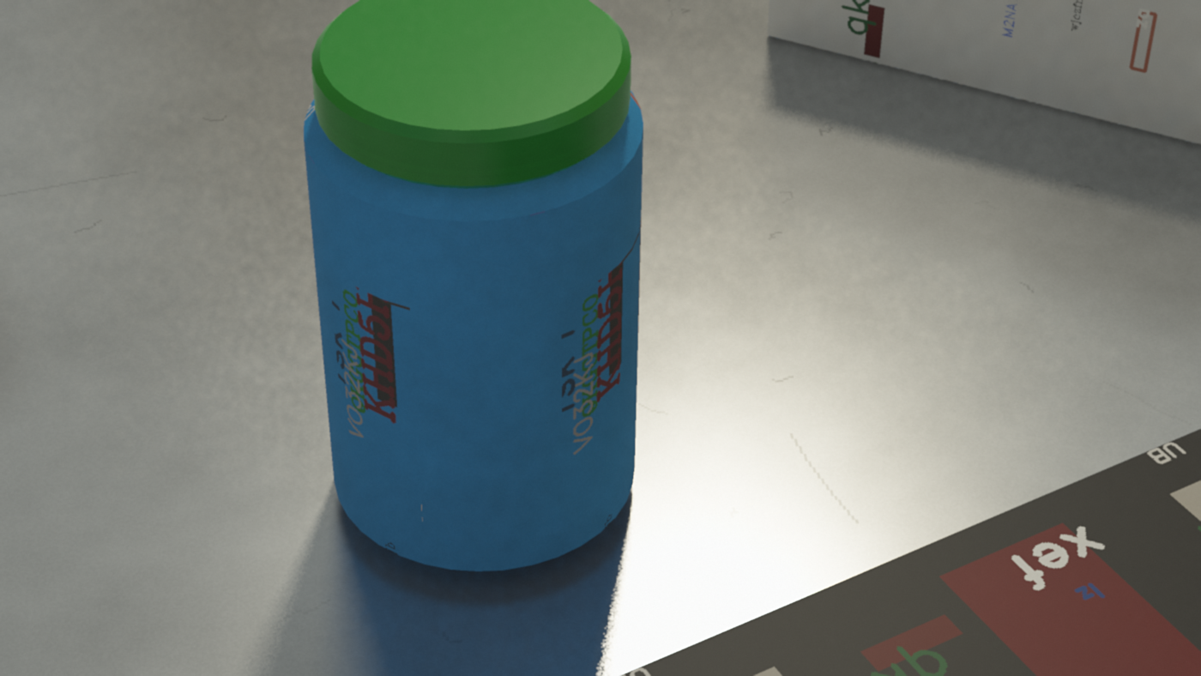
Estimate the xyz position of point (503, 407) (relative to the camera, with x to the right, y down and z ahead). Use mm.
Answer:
(-22, 16, 515)

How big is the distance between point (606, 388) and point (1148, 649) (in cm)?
13.9

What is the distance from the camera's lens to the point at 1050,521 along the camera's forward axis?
0.54 meters

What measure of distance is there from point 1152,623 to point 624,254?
149mm

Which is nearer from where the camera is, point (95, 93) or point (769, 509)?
point (769, 509)

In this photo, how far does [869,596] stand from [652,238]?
0.587ft

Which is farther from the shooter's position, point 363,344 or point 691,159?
point 691,159

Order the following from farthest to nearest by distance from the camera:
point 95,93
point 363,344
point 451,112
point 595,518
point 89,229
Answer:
point 95,93 → point 89,229 → point 595,518 → point 363,344 → point 451,112

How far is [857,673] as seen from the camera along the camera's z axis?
0.50 meters

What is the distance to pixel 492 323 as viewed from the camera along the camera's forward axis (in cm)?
50.0

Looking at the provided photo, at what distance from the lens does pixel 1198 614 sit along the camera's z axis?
516mm

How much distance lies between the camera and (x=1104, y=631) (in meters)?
0.51

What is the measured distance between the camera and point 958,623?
0.51m

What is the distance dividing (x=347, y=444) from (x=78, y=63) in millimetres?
256

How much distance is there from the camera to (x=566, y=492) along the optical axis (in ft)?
1.77

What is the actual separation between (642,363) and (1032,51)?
0.616ft

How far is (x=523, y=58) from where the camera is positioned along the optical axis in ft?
1.63

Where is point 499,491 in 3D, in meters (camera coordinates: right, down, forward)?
(-0.024, 0.037, 0.531)

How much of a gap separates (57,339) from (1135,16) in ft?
1.12

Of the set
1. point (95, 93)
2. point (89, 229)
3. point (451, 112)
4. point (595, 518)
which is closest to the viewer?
point (451, 112)

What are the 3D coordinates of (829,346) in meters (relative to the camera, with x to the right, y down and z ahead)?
(0.065, 0.002, 0.627)

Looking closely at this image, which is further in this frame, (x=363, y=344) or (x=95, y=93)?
(x=95, y=93)

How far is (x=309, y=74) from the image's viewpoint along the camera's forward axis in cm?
73.8
